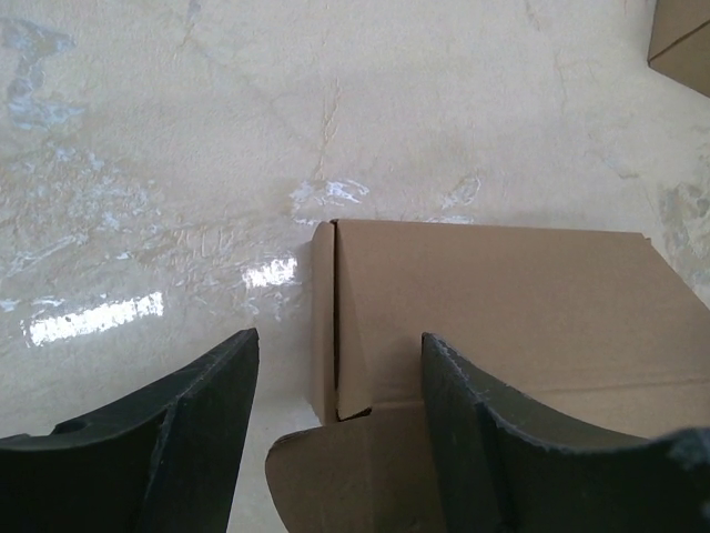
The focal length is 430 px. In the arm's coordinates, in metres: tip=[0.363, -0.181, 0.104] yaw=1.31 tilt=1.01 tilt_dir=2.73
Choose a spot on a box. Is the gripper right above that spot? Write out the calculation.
Box: at (679, 52)
Spot straight below the gripper: (317, 339)
Error right in the image ~ 0.258 m
Error up in the image ~ 0.199 m
Image right, in the arm's axes = (cos(yaw), sin(yaw)) = (cos(1.31), sin(1.31)) = (0.258, 0.966)
Image up, in the arm's axes = (-sin(yaw), cos(yaw)) = (-0.966, 0.258)
Move = error right * image right + error up * image up = 0.258 * (0.258, 0.966) + 0.199 * (-0.966, 0.258) = (-0.126, 0.301) m
Target = tip + move = (0.363, -0.181) + (-0.126, 0.301) = (0.237, 0.120) m
Distance to move = sqrt((-0.126)**2 + 0.301**2) = 0.326 m
Lined up (within 0.02 m)? 0.326 >= 0.02, so no
